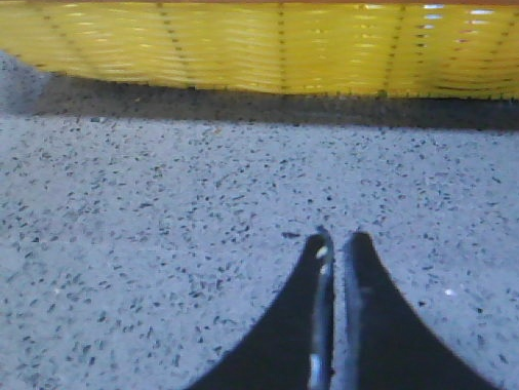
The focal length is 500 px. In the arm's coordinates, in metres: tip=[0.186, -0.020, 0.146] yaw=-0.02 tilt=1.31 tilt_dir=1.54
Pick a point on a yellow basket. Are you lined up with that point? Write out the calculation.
Yellow basket: pixel (281, 35)
Spot straight below the gripper: (332, 370)
Offset right in the image: about -0.019 m
Offset up in the image: about 0.110 m
Image right, in the arm's axes = (cos(yaw), sin(yaw)) = (cos(-0.02), sin(-0.02)) = (1.000, -0.020)
Image up, in the arm's axes = (-sin(yaw), cos(yaw)) = (0.020, 1.000)
Move = offset right * image right + offset up * image up = -0.019 * (1.000, -0.020) + 0.110 * (0.020, 1.000) = (-0.017, 0.110) m
Goal = tip + move = (0.186, -0.020) + (-0.017, 0.110) = (0.169, 0.090) m
Distance to move = sqrt((-0.017)^2 + 0.110^2) = 0.111 m
Lined up (within 0.02 m)? 0.111 >= 0.02, so no
